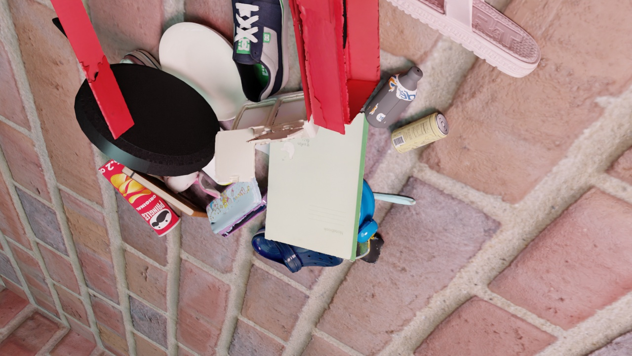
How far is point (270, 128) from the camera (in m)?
0.650
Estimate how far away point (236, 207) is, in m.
0.908
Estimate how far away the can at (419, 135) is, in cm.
67.8
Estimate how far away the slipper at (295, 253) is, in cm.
96.6
